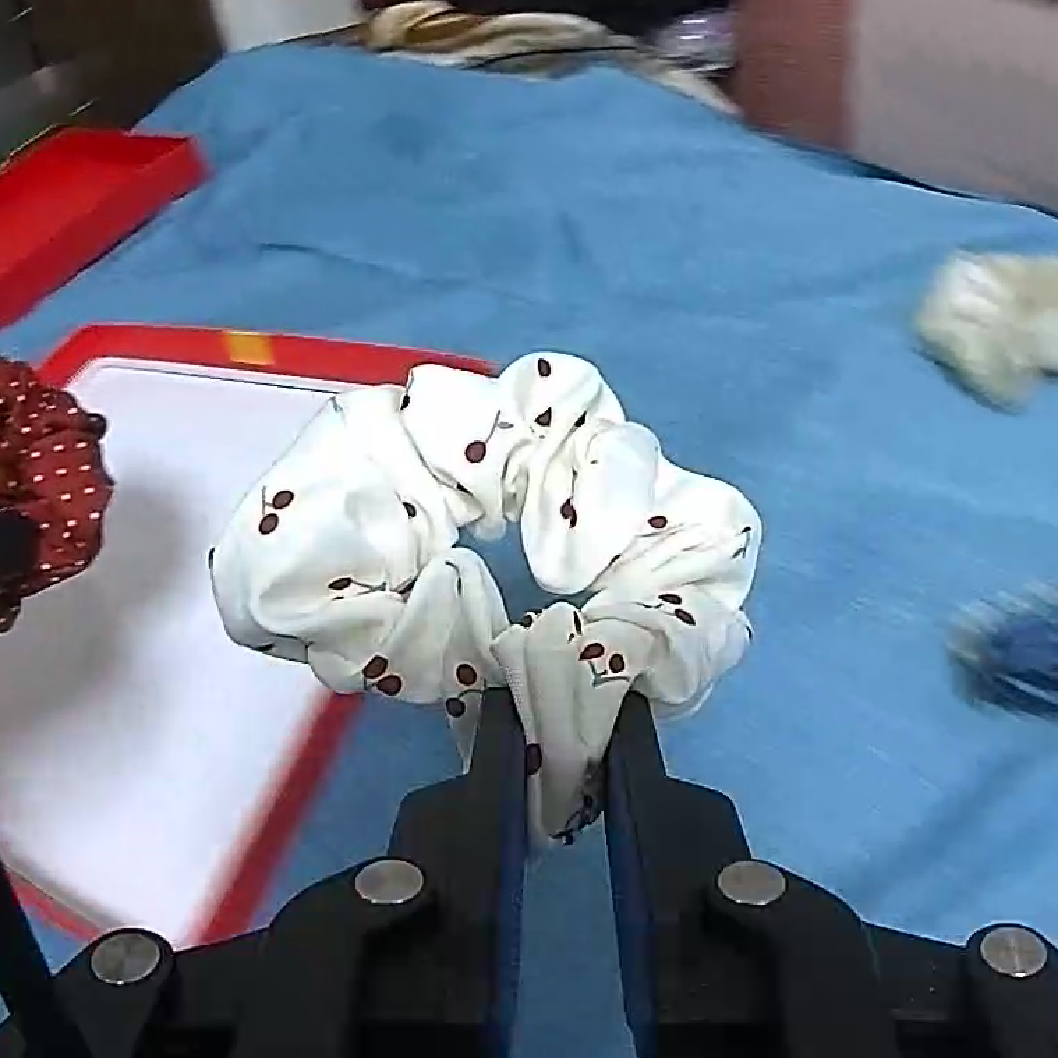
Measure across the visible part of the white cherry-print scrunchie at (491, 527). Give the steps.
Real size ≈ 6.6 cm
Opposite edges: (387, 698), (630, 419)
Apparent size = √((630 - 387)² + (698 - 419)²) = 370 px
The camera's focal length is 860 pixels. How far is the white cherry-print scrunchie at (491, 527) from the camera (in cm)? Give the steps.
Depth = focal length × real size / apparent size = 860 × 6.6 / 370 = 15.3 cm
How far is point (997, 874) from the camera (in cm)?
21.2
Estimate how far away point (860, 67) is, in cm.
50.4
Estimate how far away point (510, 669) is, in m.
0.129
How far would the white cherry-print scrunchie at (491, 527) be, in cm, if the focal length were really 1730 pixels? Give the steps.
Depth = focal length × real size / apparent size = 1730 × 6.6 / 370 = 30.9 cm
